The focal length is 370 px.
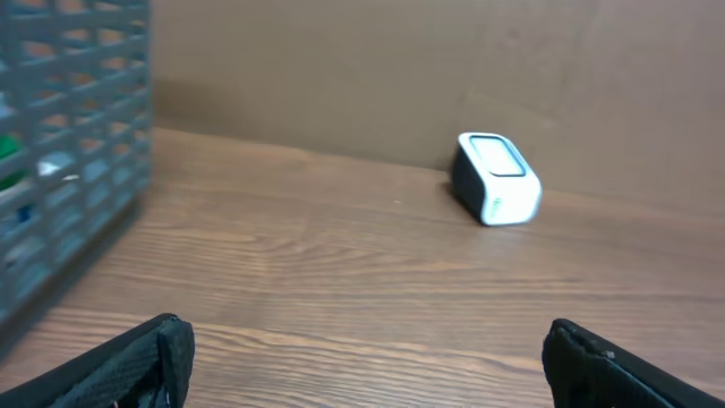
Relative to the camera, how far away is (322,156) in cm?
60.5

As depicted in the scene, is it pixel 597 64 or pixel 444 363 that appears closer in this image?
pixel 444 363

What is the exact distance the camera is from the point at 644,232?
1.829 feet

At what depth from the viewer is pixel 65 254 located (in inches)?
10.51

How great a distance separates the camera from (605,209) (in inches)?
23.98

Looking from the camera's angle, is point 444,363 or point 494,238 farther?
point 494,238

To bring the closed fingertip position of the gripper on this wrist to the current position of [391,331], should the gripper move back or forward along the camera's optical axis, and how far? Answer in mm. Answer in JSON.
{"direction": "forward", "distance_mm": 220}

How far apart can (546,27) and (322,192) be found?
1.319 ft

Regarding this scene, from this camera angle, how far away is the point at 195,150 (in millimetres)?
549

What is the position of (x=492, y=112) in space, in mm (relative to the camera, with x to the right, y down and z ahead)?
(208, -149, 594)

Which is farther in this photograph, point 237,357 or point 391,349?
point 391,349

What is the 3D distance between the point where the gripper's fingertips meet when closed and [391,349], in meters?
0.222

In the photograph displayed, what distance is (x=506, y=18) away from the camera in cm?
52.4

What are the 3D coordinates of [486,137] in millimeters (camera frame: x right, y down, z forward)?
(180, -98, 538)

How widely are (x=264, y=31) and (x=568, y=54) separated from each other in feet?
1.491

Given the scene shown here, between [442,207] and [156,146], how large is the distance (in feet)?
1.397

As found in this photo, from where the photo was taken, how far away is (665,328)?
37.7 cm

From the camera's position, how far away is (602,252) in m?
0.487

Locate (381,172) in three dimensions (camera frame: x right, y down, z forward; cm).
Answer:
(2.8, -5.1, 58.9)

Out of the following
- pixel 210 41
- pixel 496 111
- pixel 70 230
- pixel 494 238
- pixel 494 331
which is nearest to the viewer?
pixel 70 230

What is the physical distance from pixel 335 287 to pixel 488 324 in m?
0.147

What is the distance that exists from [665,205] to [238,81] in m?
0.781

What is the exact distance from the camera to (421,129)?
0.609 m

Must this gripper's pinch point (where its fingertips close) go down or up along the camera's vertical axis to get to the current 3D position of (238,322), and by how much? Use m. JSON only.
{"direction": "down", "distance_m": 0.061}

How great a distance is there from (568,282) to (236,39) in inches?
21.87

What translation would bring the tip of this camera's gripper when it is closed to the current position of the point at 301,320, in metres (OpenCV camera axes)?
(-0.051, 0.063, 0.215)

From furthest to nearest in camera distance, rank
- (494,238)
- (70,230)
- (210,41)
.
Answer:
(210,41), (494,238), (70,230)
